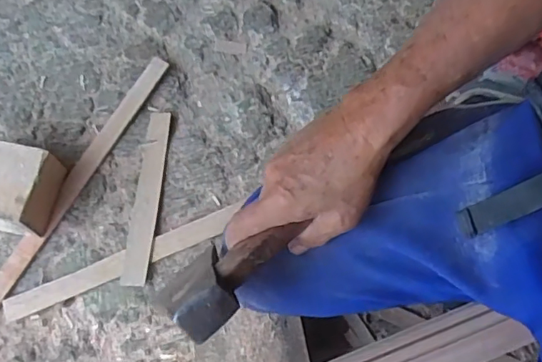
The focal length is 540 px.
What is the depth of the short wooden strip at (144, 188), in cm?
68.6
